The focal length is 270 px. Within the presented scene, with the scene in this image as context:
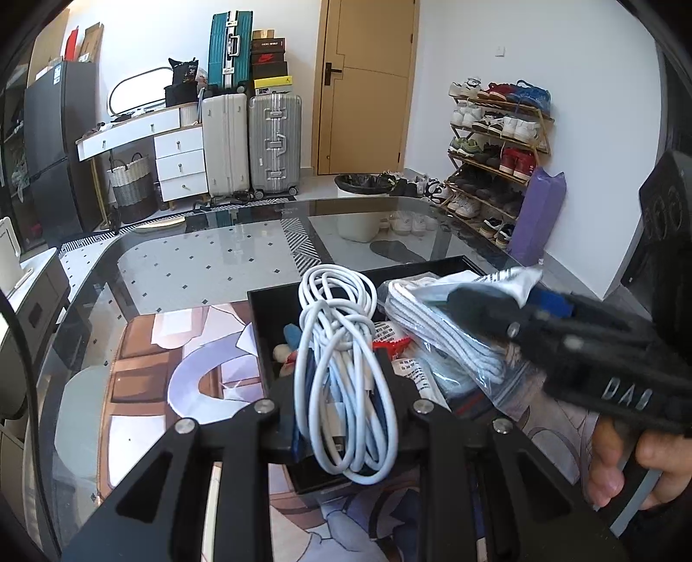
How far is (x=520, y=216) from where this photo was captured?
1165 mm

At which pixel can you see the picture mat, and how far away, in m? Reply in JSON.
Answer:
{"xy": [143, 372], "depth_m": 0.171}

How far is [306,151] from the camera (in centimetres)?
207.7

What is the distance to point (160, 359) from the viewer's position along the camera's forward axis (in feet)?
0.61

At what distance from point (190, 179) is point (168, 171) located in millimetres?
173

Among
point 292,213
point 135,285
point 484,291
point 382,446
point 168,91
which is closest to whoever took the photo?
point 382,446

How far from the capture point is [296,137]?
1.53m

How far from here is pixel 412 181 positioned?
1909 mm

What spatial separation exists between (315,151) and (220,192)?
3.125 ft

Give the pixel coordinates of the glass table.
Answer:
(208, 260)

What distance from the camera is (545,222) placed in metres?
1.11

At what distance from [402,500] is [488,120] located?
1.73 meters

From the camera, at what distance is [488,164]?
131.0cm

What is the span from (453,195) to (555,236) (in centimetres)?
82.1

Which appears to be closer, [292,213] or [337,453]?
[337,453]

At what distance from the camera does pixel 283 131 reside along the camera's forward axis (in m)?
1.48

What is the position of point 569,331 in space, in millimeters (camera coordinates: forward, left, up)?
(61, -72, -14)

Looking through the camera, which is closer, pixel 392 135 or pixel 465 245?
pixel 465 245

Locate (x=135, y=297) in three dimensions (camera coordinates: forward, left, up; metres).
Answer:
(0.259, 0.264, -0.012)

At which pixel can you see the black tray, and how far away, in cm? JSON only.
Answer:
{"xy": [277, 298], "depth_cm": 16.1}
